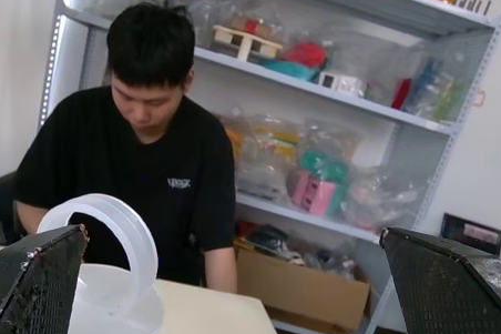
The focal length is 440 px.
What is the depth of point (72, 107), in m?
0.970
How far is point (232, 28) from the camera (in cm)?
157.3
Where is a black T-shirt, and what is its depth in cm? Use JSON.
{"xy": [132, 161], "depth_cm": 99.1}
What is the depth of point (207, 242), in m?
1.040
